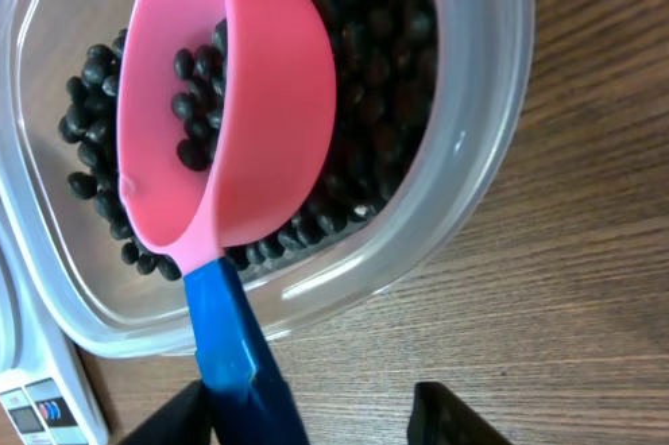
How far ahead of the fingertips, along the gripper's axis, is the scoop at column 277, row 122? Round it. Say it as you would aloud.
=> Two centimetres
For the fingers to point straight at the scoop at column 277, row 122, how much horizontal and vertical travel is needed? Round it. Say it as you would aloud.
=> Left by one centimetre; up by six centimetres
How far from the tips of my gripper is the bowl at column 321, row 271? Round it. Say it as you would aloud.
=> Three centimetres
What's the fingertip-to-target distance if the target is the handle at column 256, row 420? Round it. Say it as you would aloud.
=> Two centimetres
